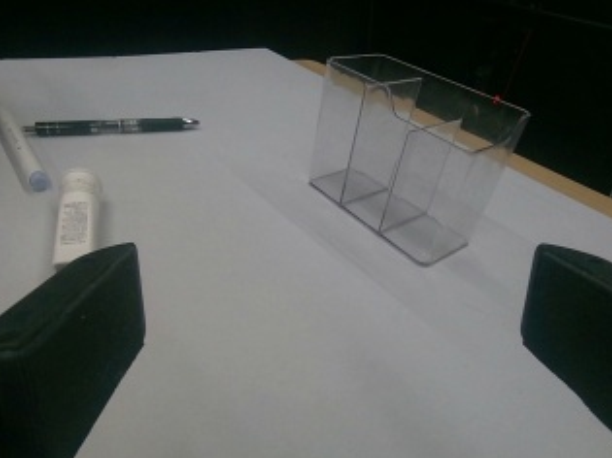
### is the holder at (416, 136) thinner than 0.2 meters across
Yes.

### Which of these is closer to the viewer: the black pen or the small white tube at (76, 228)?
The small white tube.

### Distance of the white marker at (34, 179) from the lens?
0.290 meters.

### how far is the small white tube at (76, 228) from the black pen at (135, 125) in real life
0.180 meters.

